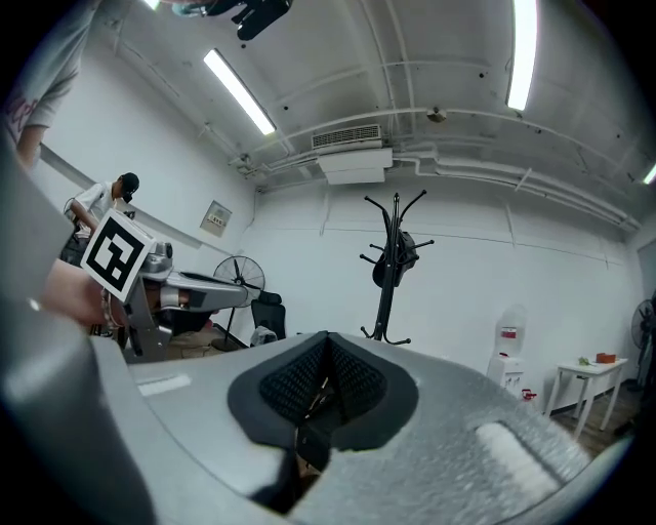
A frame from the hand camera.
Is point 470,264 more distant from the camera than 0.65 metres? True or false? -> True.
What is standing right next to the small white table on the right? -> A water dispenser
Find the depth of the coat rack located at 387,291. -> The coat rack located at 387,291 appears at a camera distance of 0.58 metres.
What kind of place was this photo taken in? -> An indoor room with white walls
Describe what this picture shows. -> A wide-angle view past a gripper's dark jaws shows a white-walled room with a black coat stand, a water dispenser, a small white table, fans, and a person in a dark cap near a black-and-white square marker.
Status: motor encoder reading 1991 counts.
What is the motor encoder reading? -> 1991 counts
